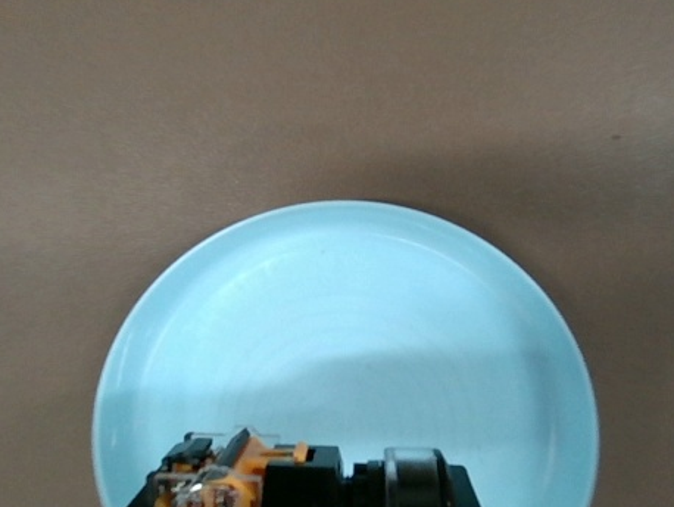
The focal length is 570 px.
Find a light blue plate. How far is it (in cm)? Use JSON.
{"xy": [362, 329], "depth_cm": 21.2}
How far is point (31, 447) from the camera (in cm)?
23.1
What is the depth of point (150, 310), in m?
0.204
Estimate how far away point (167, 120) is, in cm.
20.9
